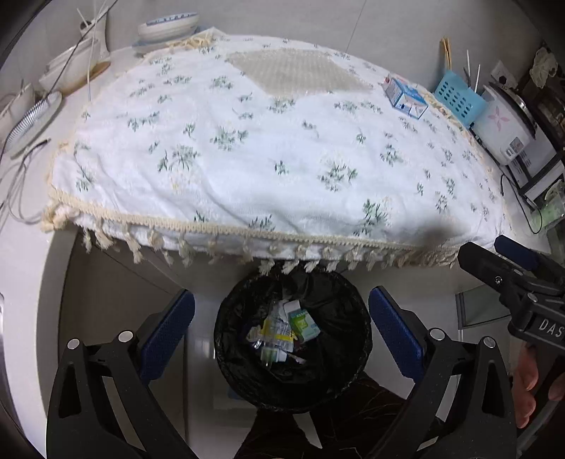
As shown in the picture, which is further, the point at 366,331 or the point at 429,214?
the point at 366,331

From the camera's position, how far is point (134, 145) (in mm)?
180

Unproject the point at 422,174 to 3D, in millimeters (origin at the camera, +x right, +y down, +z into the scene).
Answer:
(196, -80, 247)

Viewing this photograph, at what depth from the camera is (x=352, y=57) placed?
436 millimetres

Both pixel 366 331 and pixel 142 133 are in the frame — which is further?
pixel 366 331

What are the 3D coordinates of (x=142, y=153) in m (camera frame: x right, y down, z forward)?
(-0.140, -0.080, 0.177)

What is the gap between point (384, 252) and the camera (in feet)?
0.843

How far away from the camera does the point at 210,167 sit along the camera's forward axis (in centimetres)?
18.4

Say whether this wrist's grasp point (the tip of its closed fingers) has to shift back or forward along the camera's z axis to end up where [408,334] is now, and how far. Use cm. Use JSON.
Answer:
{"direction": "back", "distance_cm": 6.3}

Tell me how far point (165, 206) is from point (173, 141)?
0.240ft

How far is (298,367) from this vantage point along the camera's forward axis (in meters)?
0.472

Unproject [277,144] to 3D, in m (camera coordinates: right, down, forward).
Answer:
(-0.003, -0.092, 0.214)

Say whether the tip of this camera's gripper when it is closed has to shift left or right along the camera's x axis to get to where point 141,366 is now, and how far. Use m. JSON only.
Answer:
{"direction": "left", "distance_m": 0.048}

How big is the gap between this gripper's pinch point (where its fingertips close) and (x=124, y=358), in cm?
9.7

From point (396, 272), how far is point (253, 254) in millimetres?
1054

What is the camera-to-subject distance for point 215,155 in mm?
191

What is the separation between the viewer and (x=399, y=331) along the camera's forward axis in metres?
0.073

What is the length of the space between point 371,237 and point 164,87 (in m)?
0.353

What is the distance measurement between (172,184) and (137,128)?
110mm

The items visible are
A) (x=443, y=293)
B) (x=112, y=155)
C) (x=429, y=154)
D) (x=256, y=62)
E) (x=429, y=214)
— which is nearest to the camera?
(x=112, y=155)

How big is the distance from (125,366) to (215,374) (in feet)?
3.071

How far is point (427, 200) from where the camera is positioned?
225 millimetres

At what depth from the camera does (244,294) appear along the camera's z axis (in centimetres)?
35.7

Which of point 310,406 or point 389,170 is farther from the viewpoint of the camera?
point 310,406

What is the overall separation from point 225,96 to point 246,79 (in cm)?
6.5

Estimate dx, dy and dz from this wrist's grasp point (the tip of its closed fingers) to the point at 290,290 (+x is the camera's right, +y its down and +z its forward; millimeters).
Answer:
(24, 100, 357)

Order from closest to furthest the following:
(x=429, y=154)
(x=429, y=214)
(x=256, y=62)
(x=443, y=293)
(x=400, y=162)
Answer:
(x=429, y=214)
(x=400, y=162)
(x=429, y=154)
(x=256, y=62)
(x=443, y=293)
